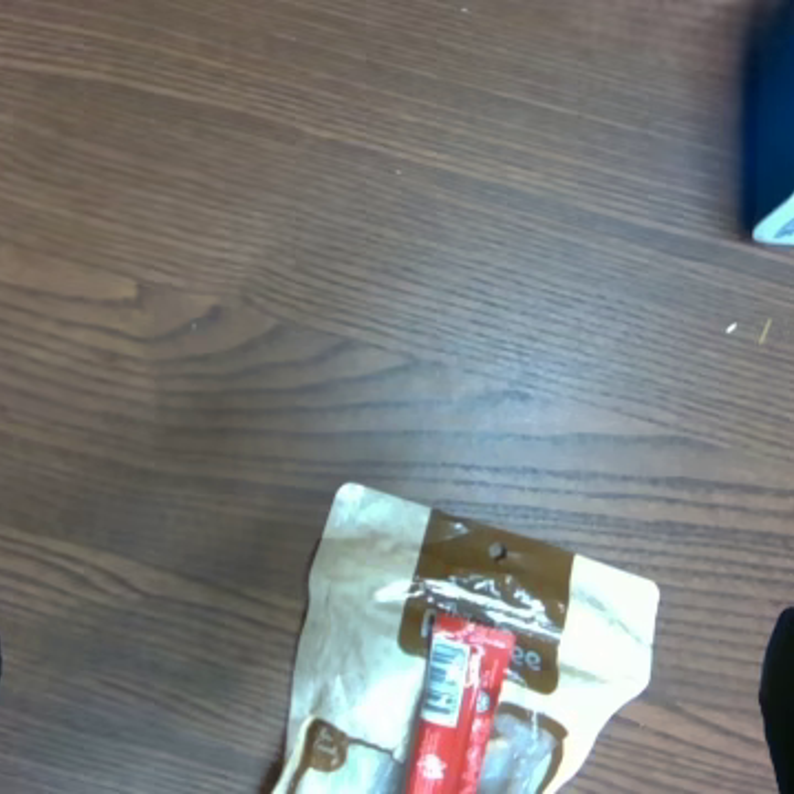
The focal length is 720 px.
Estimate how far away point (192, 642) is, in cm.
32.4
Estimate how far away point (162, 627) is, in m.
0.324
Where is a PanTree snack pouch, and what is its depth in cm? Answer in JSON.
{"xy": [417, 565], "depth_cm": 32.7}
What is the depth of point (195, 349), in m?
0.331
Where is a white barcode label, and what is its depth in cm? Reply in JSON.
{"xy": [446, 669], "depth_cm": 30.5}
